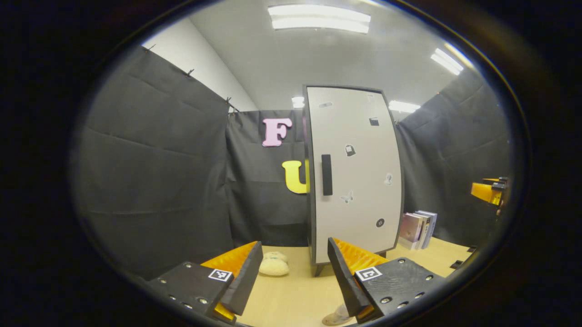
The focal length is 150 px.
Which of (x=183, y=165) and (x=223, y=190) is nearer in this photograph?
(x=183, y=165)

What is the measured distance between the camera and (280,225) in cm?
106.8

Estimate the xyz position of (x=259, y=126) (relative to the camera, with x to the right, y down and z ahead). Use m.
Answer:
(-0.318, -0.457, 1.467)

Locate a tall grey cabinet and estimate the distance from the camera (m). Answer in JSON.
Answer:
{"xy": [354, 172], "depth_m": 0.540}

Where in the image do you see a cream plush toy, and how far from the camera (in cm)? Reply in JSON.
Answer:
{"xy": [273, 265], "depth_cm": 52.9}

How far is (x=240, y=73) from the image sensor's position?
2.201m

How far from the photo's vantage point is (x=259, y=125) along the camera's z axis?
147.2 centimetres

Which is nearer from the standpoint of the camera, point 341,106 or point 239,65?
point 341,106

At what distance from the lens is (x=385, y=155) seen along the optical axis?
537 millimetres

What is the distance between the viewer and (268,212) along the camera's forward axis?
3.615ft

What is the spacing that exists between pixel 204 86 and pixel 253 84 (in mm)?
1925

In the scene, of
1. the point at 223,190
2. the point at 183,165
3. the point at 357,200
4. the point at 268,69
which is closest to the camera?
the point at 357,200

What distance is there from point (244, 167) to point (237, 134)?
1.355 ft

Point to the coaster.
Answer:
(336, 318)

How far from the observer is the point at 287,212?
110.1 cm

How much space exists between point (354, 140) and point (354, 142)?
0.047 feet

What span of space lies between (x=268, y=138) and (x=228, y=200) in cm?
76.9

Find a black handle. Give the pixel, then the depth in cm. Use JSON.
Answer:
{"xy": [326, 175], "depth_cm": 54.1}

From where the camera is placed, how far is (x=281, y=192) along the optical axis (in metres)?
1.165

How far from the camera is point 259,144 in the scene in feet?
4.503

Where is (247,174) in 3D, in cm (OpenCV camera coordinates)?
(-36.8, 9.3, 121.0)
